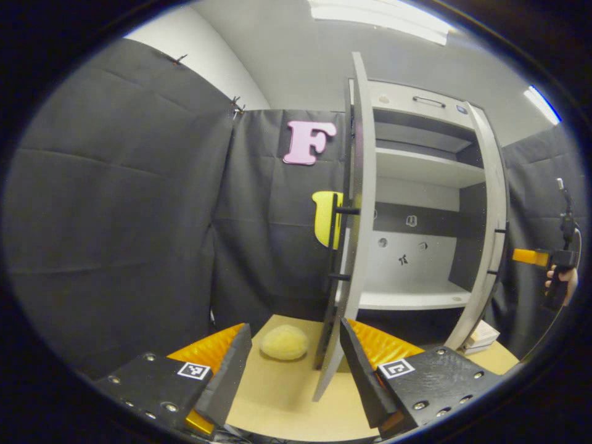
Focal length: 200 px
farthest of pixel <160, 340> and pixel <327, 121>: Pixel <327, 121>
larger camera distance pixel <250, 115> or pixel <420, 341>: Pixel <250, 115>
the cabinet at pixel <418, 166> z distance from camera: 533 mm
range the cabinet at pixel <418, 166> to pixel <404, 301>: 482 mm
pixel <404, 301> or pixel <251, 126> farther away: Pixel <251, 126>
